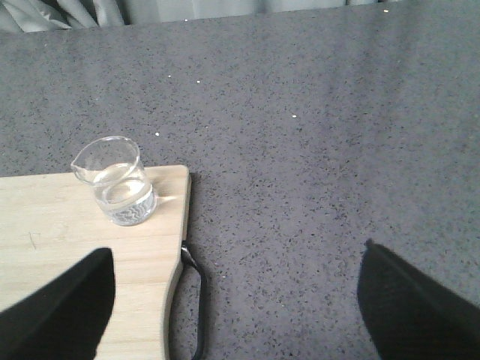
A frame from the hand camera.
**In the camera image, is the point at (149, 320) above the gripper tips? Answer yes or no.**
no

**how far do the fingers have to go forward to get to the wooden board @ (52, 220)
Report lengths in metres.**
about 0.186 m

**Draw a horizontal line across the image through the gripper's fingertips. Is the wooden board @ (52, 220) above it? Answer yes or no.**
yes

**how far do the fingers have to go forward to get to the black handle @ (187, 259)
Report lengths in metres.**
about 0.148 m

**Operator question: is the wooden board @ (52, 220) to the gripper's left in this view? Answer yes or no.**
yes

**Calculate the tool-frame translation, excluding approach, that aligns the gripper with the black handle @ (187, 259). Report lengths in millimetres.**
left: 42 mm, down: 95 mm

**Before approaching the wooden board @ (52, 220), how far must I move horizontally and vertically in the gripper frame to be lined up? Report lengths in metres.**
left: 0.160 m, down: 0.080 m

